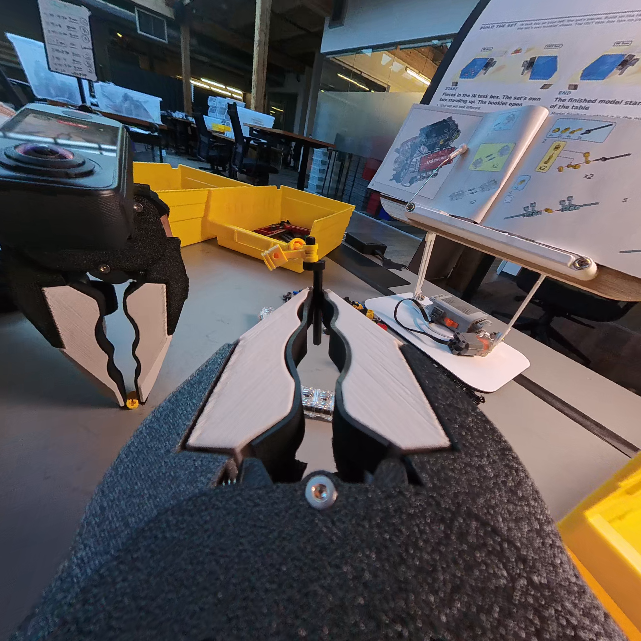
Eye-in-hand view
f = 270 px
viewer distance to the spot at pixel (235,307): 37cm
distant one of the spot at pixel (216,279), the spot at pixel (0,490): the spot at pixel (216,279)
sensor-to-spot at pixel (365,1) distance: 426cm
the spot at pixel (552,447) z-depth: 27cm
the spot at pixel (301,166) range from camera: 333cm
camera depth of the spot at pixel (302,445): 22cm
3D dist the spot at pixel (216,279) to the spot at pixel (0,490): 31cm
